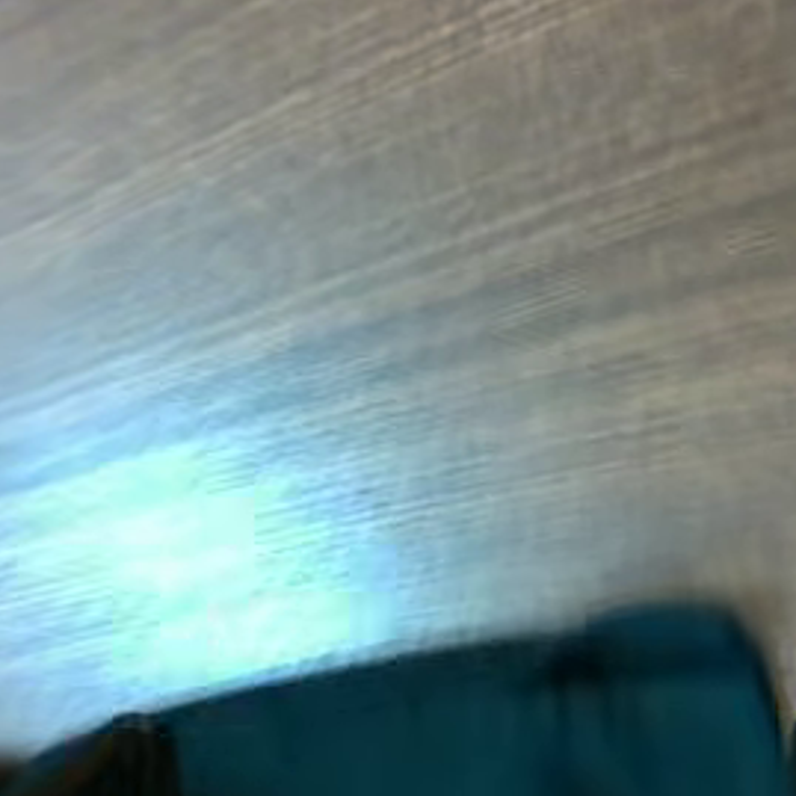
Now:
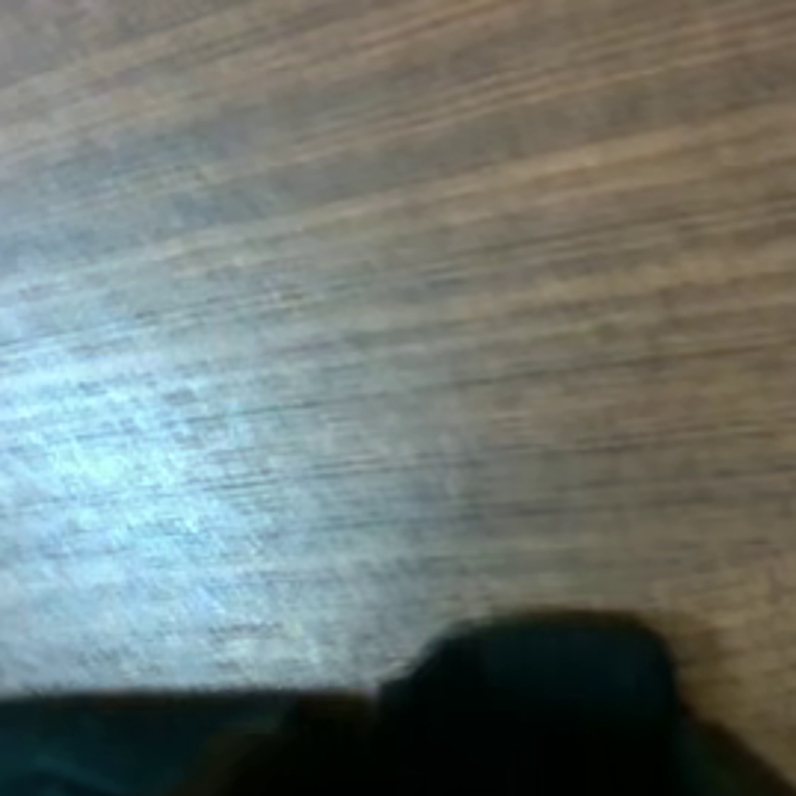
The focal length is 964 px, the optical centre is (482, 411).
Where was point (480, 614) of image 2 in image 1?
[554, 605]
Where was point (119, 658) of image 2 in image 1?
[335, 653]
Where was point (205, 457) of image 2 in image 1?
[383, 523]
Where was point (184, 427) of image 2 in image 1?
[370, 506]
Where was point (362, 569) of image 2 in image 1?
[482, 584]
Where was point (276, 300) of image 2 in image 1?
[422, 426]
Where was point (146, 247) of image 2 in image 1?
[342, 399]
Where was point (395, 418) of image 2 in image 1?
[496, 492]
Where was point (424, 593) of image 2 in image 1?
[520, 596]
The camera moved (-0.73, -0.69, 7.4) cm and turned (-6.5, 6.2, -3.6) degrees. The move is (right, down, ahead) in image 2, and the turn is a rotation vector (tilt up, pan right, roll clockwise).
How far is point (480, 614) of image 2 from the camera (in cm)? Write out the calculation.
In image 1: (554, 605)
Lens distortion: small
With the camera's turn undone = (554, 605) rotated by (6.5, -6.2, 3.6) degrees = (440, 494)
Disparity in y = 494 - 614 = -120 px
Pixels from centre = 494 - 411 = 83 px
Depth = (focal length · move down - pixels from centre · move ahead) / disparity = (964 · (-0.69) - 83 · 7.4) / (-120) = (-665.16 - 614.2) / (-120) = -1279.36 / (-120) = 10.7 cm
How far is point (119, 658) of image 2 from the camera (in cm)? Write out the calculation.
In image 1: (335, 653)
Lens distortion: small
With the camera's turn undone = (335, 653) rotated by (6.5, -6.2, 3.6) degrees = (219, 531)
Disparity in y = 531 - 658 = -127 px
Pixels from centre = 531 - 411 = 120 px
Depth = (focal length · move down - pixels from centre · move ahead) / disparity = (964 · (-0.69) - 120 · 7.4) / (-127) = (-665.16 - 888) / (-127) = -1553.16 / (-127) = 12.2 cm
